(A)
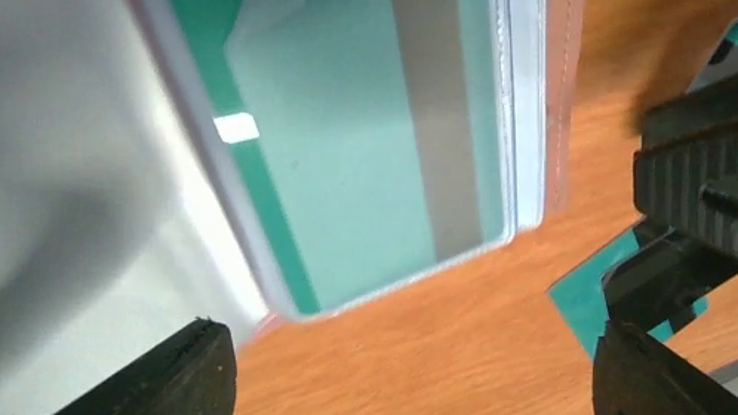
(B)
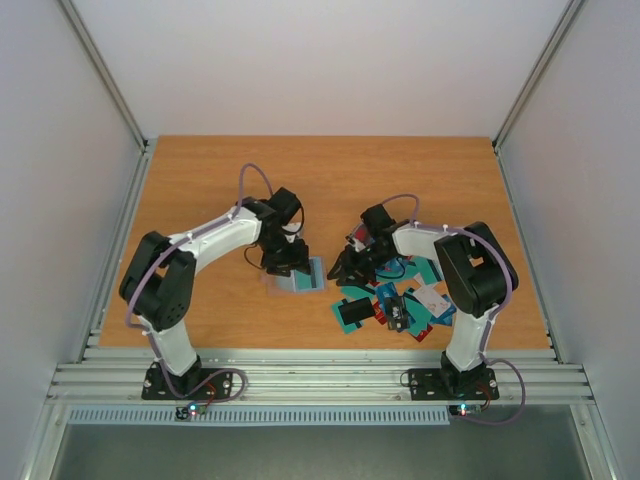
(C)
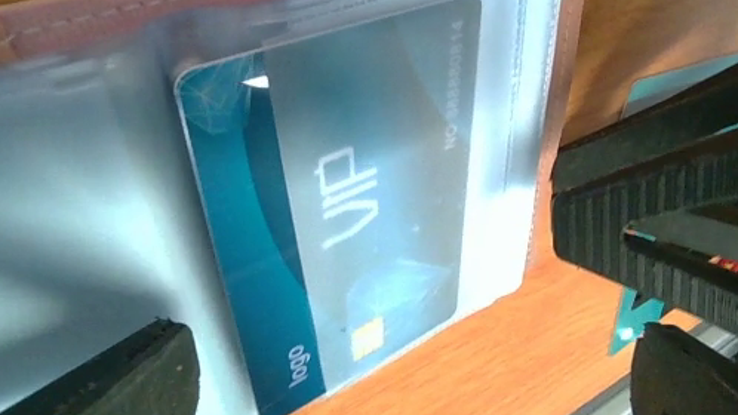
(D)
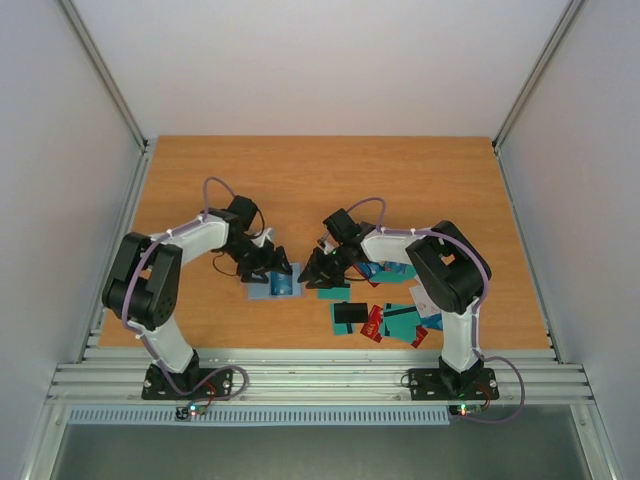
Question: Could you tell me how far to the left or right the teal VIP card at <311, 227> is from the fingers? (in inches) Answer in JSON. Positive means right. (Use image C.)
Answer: {"right_in": -0.7}

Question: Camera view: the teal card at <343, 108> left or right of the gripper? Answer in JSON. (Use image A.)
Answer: {"answer": "left"}

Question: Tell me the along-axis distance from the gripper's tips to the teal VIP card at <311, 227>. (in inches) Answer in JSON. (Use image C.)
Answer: {"answer_in": 0.7}

